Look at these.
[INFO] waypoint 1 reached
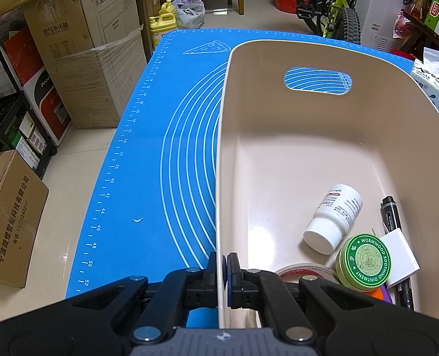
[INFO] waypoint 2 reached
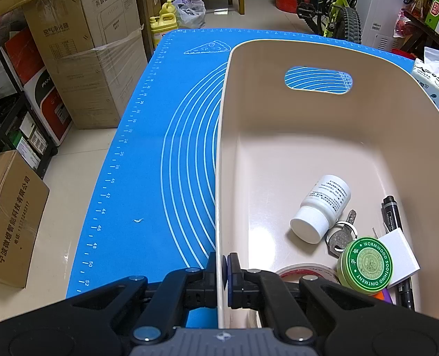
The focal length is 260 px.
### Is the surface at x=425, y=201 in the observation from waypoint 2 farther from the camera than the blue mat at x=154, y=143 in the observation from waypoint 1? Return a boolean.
False

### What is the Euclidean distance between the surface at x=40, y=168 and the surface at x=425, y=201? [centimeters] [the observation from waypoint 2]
Approx. 112.4 centimetres

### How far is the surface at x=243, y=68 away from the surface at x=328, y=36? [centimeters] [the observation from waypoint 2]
Approx. 72.5 centimetres

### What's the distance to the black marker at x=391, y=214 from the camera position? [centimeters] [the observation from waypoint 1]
Approx. 23.3 centimetres

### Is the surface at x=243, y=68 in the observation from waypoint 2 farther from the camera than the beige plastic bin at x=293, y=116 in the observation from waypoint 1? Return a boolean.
False

